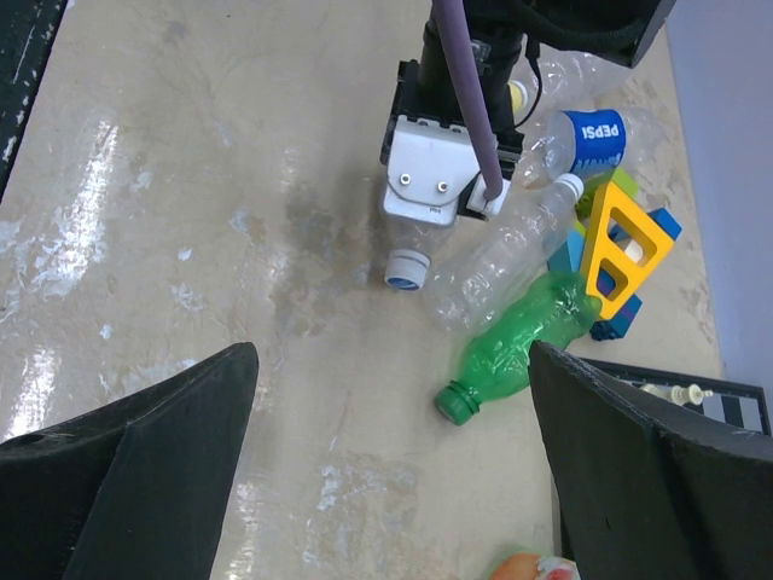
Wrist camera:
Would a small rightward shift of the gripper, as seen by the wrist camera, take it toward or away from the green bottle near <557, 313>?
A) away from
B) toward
B
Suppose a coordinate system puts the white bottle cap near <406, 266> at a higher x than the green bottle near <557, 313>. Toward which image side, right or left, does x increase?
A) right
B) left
B
